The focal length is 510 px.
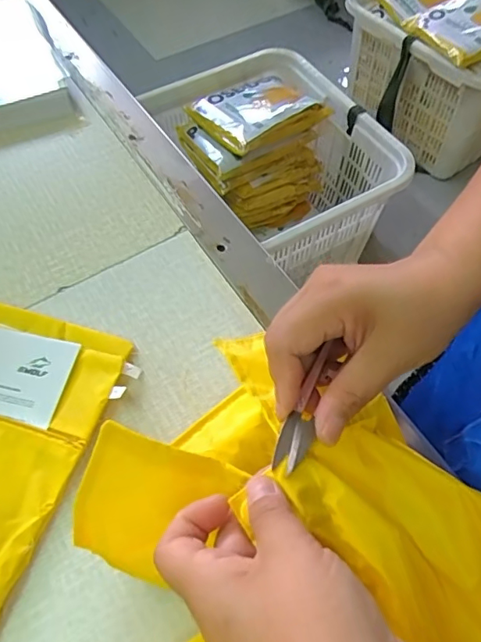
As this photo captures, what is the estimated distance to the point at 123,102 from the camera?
1.912 feet

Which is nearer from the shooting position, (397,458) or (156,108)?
(397,458)

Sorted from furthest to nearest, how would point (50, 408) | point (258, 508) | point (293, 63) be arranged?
1. point (293, 63)
2. point (50, 408)
3. point (258, 508)

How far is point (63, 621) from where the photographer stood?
33.3 centimetres

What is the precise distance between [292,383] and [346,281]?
0.193 ft

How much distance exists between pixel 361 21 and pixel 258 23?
1003 millimetres

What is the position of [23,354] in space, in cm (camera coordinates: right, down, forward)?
(-17.8, 2.7, 41.4)

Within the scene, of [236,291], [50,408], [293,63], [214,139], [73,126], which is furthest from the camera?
[293,63]

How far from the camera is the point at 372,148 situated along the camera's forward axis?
1.279 m

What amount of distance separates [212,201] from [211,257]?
0.071 metres

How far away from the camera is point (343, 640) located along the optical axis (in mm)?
175

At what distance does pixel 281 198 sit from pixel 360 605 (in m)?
1.364

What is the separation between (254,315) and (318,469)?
0.652 ft

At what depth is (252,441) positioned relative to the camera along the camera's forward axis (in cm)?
33.2

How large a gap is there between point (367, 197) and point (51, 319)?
0.865m

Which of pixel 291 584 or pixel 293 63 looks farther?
pixel 293 63

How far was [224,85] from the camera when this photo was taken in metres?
1.389

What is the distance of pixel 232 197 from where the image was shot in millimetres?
1355

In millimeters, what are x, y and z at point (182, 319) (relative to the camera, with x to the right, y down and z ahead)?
(-51, -2, 440)

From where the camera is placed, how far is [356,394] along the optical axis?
259mm

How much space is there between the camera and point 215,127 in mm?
1259

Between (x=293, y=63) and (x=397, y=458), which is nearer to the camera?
(x=397, y=458)

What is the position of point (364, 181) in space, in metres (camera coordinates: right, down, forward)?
(0.327, -0.370, 1.340)
